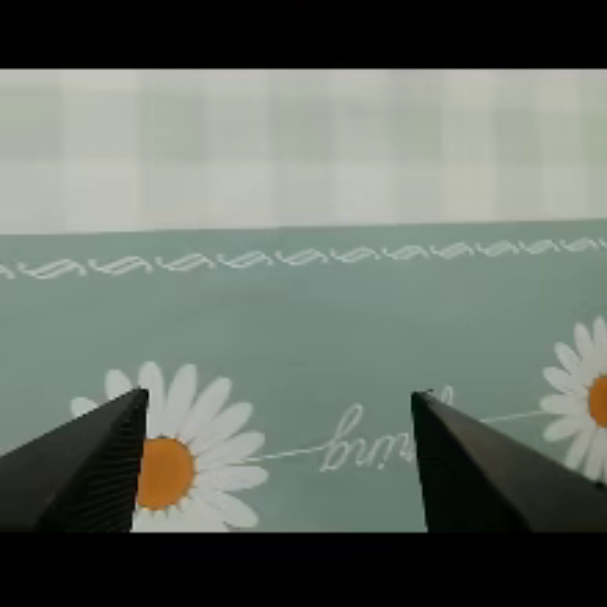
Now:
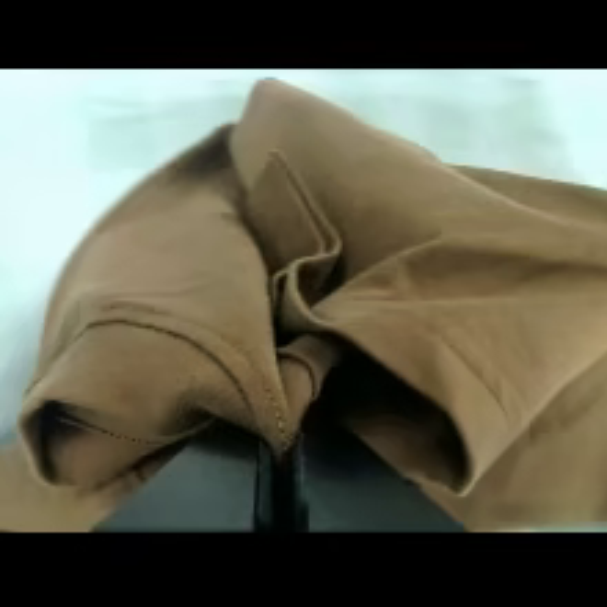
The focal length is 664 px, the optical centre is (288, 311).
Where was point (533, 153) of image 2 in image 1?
out of view
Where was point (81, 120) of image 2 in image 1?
out of view
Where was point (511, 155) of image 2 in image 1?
out of view
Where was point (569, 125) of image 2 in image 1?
out of view
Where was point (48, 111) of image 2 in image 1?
out of view
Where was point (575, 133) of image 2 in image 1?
out of view
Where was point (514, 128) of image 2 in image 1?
out of view
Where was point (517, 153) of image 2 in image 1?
out of view
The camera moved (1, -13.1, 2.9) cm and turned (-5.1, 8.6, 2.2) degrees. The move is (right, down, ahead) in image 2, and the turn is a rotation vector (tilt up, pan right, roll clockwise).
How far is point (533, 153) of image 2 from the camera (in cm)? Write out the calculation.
Same point in image 1: out of view, so can't triangulate
Estimated depth ≈ 49.3 cm
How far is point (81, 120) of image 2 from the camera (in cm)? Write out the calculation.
Same point in image 1: out of view, so can't triangulate
Estimated depth ≈ 33.6 cm
